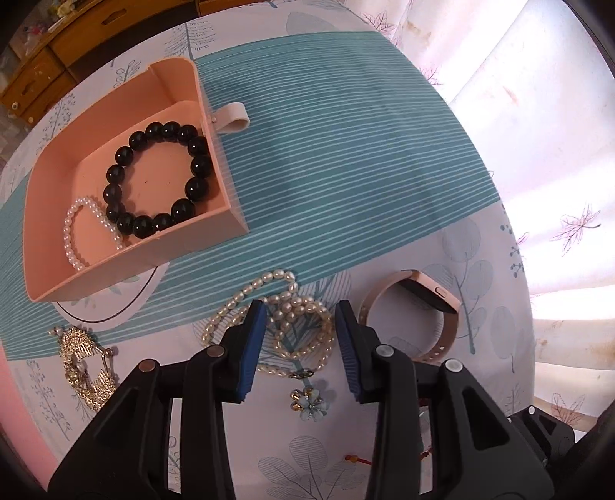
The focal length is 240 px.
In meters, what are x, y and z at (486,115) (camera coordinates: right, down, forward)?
(0.232, -0.157, 0.195)

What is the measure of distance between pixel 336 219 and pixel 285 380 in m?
0.103

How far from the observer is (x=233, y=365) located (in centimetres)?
7.0

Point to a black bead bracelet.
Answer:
(158, 181)

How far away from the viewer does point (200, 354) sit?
0.072 metres

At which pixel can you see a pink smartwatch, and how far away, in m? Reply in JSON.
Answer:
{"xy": [431, 308], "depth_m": 0.136}

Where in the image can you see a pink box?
(50, 215)

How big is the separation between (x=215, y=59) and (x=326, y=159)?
0.510 ft

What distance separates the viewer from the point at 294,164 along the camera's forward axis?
0.485 feet

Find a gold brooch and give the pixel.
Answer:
[85,362]

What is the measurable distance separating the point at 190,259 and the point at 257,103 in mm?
123

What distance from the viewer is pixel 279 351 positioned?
127 millimetres

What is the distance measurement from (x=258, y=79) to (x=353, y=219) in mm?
140

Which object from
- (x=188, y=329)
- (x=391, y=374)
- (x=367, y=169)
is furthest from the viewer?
(x=367, y=169)

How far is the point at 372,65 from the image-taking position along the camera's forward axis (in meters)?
0.173

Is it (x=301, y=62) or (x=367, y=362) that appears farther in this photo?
(x=301, y=62)

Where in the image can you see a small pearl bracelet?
[83, 231]

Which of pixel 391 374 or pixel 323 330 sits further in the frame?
pixel 323 330

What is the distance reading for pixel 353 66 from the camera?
0.561 feet

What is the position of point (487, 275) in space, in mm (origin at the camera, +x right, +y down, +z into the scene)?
(147, 27, 143)

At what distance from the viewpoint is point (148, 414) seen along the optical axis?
4.2 centimetres

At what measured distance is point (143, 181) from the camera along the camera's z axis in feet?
0.453
